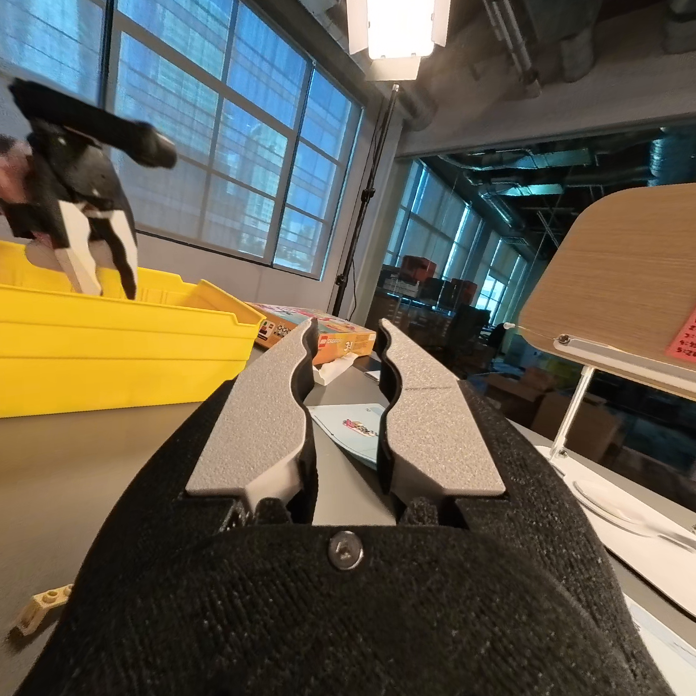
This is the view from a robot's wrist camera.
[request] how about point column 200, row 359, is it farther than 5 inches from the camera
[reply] Yes.
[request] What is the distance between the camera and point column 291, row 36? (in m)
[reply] About 2.693 metres.
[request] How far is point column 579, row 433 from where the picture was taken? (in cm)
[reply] About 228.4 centimetres.
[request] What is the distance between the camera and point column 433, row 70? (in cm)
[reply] About 303.4 centimetres.
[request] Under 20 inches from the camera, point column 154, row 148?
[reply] Yes.
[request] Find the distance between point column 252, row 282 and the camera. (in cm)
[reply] About 321.7 centimetres.
